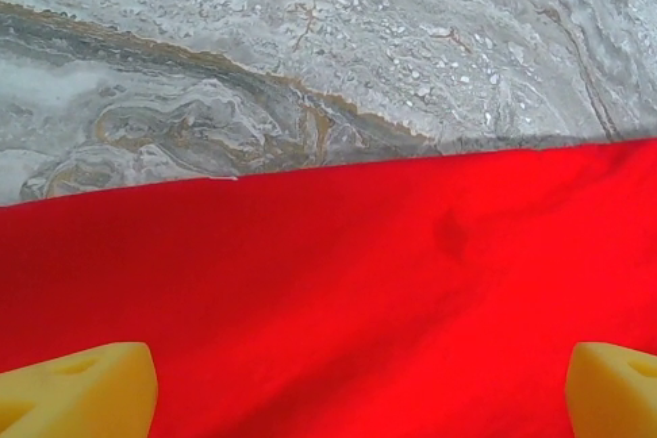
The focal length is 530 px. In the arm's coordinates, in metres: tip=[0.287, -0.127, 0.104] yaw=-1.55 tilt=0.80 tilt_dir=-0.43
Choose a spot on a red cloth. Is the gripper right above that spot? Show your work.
Red cloth: pixel (360, 329)
Going straight down, the gripper lands at: (251, 346)
Offset right in the image ≈ 0.037 m
Offset up in the image ≈ 0.005 m
Image right, in the arm's axes = (cos(yaw), sin(yaw)) = (cos(-1.55), sin(-1.55)) = (0.021, -1.000)
Image up, in the arm's axes = (-sin(yaw), cos(yaw)) = (1.000, 0.021)
Move = offset right * image right + offset up * image up = 0.037 * (0.021, -1.000) + 0.005 * (1.000, 0.021) = (0.006, -0.037) m
Target = tip + move = (0.287, -0.127) + (0.006, -0.037) = (0.293, -0.164) m
Distance to move = sqrt(0.006^2 + (-0.037)^2) = 0.037 m
Lined up (within 0.02 m)? 0.037 >= 0.02, so no
